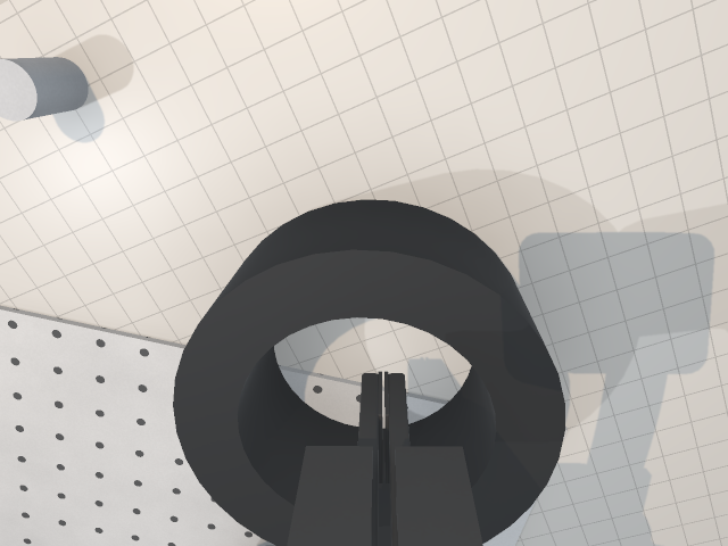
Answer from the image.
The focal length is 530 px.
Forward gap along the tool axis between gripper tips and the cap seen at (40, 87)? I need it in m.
0.027 m
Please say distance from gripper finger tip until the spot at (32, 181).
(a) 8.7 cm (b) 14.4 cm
(b) 14.4 cm
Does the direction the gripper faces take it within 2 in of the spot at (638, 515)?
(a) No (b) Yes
(a) No
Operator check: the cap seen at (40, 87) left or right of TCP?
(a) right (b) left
(b) left
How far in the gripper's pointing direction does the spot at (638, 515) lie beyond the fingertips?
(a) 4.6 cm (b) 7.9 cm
(a) 4.6 cm
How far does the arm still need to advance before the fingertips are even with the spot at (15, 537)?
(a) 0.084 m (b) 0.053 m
(b) 0.053 m
